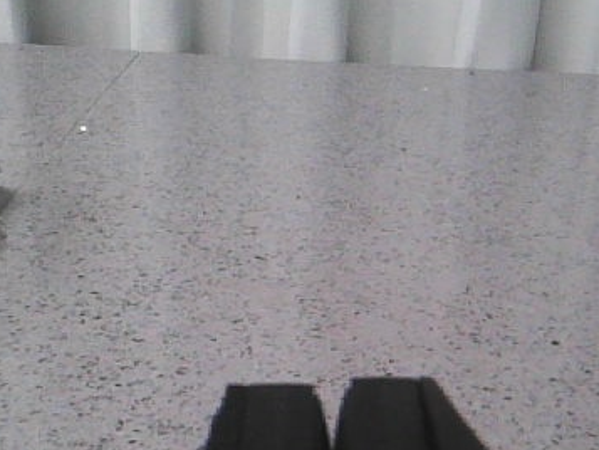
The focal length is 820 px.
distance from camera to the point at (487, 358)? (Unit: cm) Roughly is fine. It's 30 centimetres away.
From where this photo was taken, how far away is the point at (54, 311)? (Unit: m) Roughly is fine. Depth: 0.31 metres.
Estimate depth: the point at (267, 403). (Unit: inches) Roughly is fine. Its depth is about 4 inches.
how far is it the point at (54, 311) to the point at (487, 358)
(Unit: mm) That's roughly 161 millimetres.
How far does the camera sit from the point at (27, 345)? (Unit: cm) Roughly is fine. Around 29 centimetres.
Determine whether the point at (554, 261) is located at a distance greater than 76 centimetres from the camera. no
